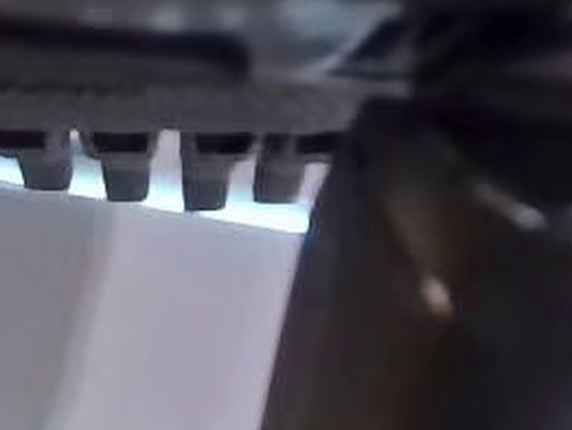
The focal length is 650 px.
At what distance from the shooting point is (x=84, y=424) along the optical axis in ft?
2.375

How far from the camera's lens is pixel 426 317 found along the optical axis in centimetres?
5.2

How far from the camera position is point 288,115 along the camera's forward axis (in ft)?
0.244

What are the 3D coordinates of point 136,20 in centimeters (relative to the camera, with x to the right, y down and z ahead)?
(-1.2, -1.6, 5.4)

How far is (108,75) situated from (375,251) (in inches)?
1.22

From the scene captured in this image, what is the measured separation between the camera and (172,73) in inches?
2.52

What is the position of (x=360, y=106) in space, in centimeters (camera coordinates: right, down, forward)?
(0.7, -1.0, 6.5)

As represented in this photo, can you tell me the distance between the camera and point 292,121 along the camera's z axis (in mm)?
76

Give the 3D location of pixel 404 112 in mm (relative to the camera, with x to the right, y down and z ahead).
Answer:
(10, -9, 60)

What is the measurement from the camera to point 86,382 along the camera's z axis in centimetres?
71.6

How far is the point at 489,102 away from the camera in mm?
59

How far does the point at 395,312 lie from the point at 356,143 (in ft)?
0.053

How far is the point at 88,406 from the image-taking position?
2.369 feet

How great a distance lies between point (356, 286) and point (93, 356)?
2.332ft

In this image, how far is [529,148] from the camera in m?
0.056
